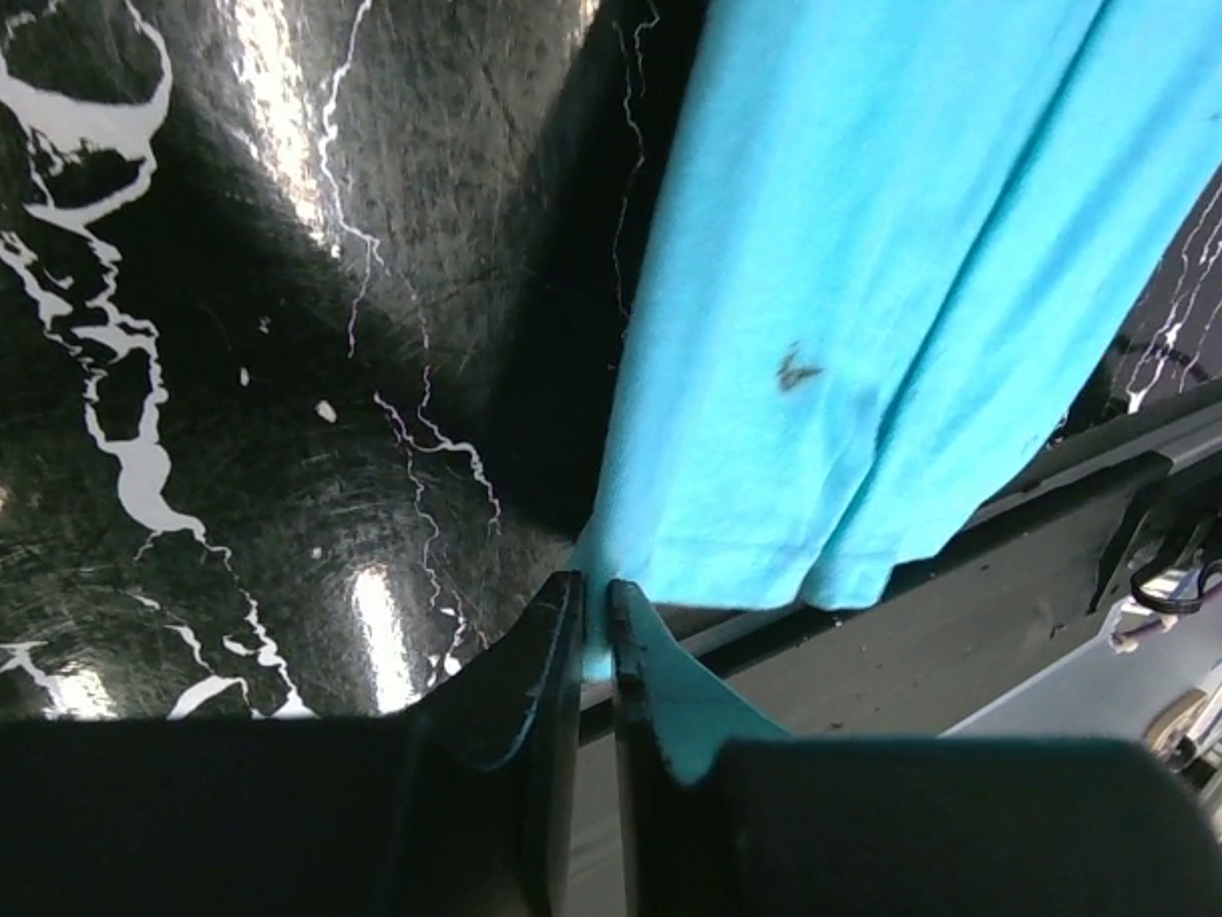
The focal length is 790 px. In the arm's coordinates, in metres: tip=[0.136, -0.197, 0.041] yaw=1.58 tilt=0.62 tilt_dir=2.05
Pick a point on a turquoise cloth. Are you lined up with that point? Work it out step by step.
Turquoise cloth: pixel (921, 206)
Spot straight below the gripper: (517, 506)
Offset right in the picture ≈ 0.100 m
Offset up in the picture ≈ 0.055 m
Picture right, in the arm's axes = (cos(yaw), sin(yaw)) = (cos(1.58), sin(1.58)) = (-0.009, 1.000)
Picture up, in the arm's axes = (-sin(yaw), cos(yaw)) = (-1.000, -0.009)
Move = offset right × picture right + offset up × picture up = 0.100 × (-0.009, 1.000) + 0.055 × (-1.000, -0.009) = (-0.056, 0.100) m
Target = tip + move = (0.136, -0.197) + (-0.056, 0.100) = (0.080, -0.097) m
Length of the move = √((-0.056)² + 0.100²) = 0.115 m
Lined up (within 0.02 m)? 0.115 ≥ 0.02, so no
